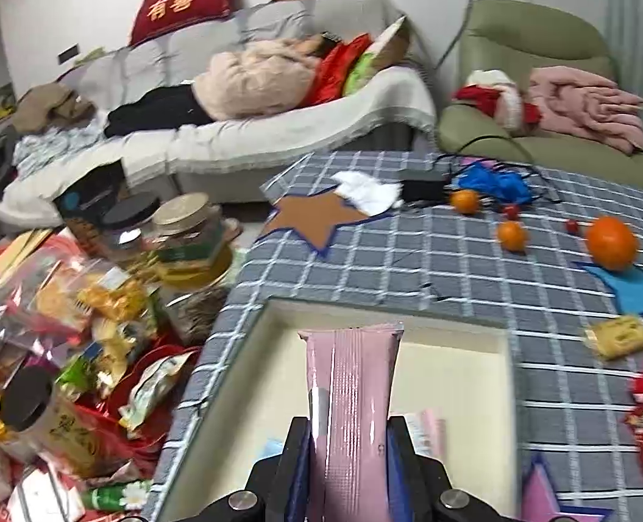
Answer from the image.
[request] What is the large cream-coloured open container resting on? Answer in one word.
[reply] table
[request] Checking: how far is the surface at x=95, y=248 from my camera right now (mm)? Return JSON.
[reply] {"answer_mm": 656}
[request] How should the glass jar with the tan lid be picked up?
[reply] Grip it firmly around its body and keep it upright, since glass can break if dropped.
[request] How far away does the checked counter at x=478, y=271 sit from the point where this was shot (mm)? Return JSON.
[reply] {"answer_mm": 379}
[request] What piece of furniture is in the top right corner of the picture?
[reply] a green armchair
